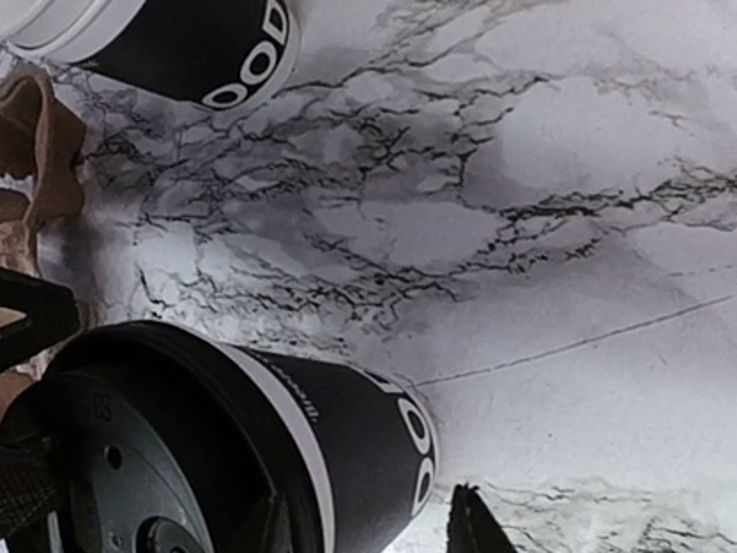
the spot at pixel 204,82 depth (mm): 227
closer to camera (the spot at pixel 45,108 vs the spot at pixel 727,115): spot at pixel 727,115
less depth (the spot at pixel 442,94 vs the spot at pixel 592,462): spot at pixel 592,462
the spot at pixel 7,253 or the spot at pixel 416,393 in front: spot at pixel 416,393
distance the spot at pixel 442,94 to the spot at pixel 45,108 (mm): 206
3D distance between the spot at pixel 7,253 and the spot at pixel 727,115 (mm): 333
